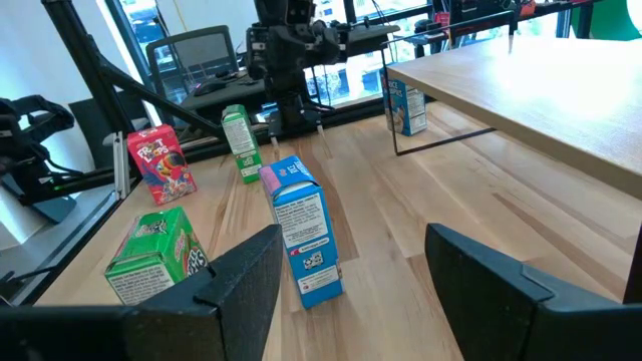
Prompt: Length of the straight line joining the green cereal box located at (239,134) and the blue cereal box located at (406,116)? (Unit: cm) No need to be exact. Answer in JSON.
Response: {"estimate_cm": 30}

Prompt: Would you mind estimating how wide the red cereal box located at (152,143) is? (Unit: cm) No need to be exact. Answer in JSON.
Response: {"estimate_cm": 7}

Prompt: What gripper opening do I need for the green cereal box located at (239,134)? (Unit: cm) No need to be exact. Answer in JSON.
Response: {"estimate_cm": 4}

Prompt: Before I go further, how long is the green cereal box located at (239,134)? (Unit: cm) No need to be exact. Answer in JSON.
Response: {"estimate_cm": 14}

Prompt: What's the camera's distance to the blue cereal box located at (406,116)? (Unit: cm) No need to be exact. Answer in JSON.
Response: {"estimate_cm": 59}

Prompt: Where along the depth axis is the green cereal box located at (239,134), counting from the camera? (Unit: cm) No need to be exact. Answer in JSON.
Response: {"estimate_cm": 54}

